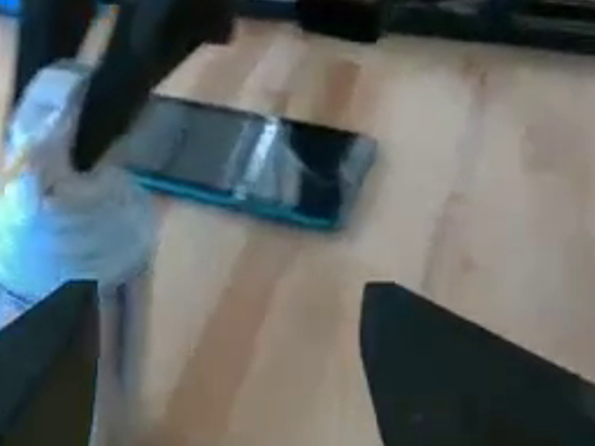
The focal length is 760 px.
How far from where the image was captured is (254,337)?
0.44 metres

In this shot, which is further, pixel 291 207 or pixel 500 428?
pixel 291 207

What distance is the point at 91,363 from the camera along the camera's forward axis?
9.7cm

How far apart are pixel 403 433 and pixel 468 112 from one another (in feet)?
1.83

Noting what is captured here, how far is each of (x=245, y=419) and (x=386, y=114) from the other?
31.0 cm

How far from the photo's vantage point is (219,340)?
0.43 meters

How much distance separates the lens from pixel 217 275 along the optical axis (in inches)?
18.67

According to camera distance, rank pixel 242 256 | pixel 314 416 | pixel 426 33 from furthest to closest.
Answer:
pixel 426 33 > pixel 242 256 > pixel 314 416

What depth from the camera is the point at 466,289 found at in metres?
0.48

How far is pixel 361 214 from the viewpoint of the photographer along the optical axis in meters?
0.53

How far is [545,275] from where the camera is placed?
0.49 metres

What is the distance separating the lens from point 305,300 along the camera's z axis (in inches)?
18.18

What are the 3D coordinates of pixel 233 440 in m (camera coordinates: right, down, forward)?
(-0.034, 0.110, 0.387)

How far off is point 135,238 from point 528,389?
7.72 inches

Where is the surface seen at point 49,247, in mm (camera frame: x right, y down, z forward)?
(-82, 8, 240)

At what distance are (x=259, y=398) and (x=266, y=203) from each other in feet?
0.51

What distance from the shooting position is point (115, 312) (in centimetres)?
26.7

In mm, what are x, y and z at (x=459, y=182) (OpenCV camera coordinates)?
(110, -29, 558)

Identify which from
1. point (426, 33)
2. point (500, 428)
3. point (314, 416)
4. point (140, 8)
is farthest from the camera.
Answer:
point (426, 33)

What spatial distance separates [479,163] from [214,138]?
194 millimetres

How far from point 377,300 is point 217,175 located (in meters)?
0.44

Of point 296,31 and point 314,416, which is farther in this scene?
point 296,31

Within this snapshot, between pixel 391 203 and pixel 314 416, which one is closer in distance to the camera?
pixel 314 416
